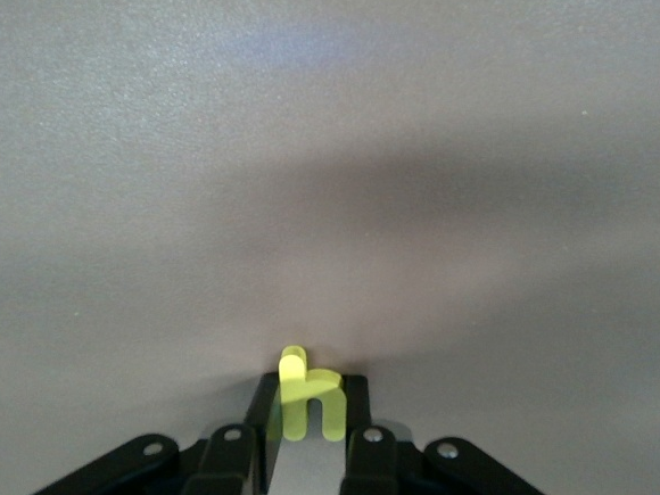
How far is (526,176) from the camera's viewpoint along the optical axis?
5.42 inches

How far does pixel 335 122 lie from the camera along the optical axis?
13.5 cm

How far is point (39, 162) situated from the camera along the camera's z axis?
14.1 centimetres

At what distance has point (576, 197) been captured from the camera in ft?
0.46

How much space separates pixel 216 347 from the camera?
15.5cm

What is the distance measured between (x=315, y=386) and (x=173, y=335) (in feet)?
0.17

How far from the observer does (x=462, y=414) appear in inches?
6.30

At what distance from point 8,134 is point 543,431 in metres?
0.21

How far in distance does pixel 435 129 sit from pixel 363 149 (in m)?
0.02

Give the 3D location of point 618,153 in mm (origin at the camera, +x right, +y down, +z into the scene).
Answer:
(91, -30, 135)

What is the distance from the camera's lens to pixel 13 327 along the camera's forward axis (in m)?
0.15

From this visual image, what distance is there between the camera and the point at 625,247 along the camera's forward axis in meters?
0.14

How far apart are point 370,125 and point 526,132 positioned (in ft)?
0.16

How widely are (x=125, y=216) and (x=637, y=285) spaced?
173mm

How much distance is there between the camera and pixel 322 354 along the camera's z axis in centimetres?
15.5

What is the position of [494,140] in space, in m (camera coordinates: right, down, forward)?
(0.051, -0.033, 0.135)

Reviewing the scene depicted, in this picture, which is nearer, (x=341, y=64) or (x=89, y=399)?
(x=341, y=64)

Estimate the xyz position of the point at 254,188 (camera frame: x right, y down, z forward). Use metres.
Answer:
(-0.024, -0.019, 0.141)

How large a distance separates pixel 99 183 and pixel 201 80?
4.7 cm

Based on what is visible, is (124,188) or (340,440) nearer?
(124,188)
